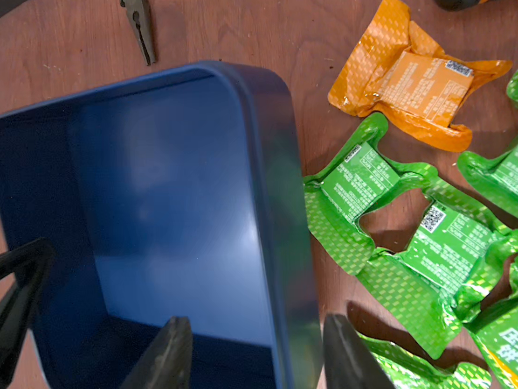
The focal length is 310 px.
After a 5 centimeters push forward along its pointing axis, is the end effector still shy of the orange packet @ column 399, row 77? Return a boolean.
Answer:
true
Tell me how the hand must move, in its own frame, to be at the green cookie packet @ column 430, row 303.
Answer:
right: 9.8 centimeters, down: 6.6 centimeters, forward: 6.9 centimeters
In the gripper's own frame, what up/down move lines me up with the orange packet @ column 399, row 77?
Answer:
up: 4.4 centimeters
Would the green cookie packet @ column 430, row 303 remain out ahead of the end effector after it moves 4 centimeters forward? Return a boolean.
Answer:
true
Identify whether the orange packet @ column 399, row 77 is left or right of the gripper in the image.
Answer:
right
